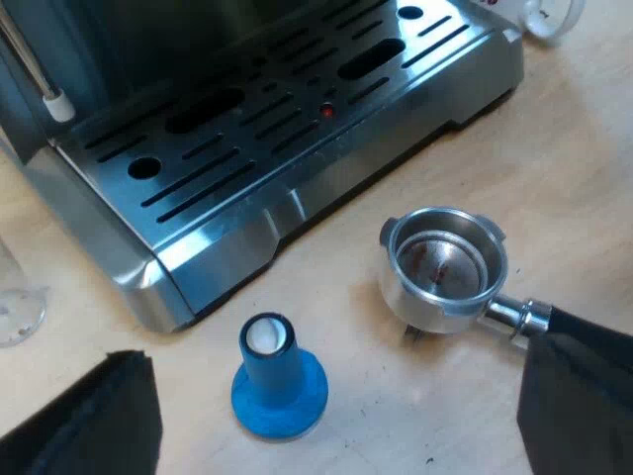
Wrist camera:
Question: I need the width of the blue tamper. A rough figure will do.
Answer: 5 cm

